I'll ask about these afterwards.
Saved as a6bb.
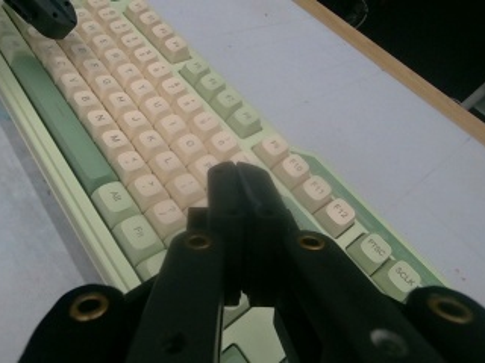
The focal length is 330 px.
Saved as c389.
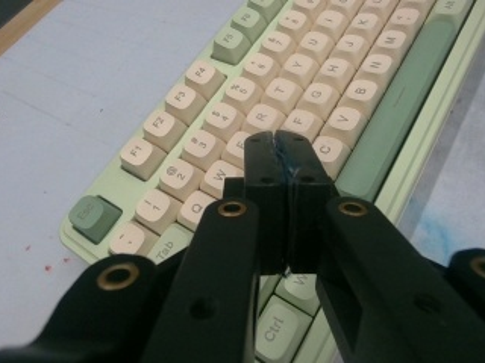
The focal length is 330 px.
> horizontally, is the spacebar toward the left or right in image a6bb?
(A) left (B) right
A
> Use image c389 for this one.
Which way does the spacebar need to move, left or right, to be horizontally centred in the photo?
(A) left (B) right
A
